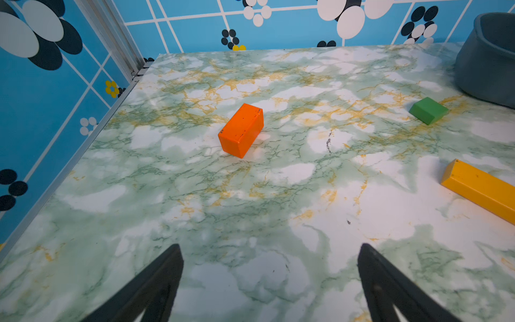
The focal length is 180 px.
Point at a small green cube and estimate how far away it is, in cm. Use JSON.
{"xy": [428, 110], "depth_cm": 24.2}
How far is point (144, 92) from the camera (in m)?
0.313
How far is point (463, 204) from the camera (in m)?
0.181
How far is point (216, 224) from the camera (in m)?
0.178
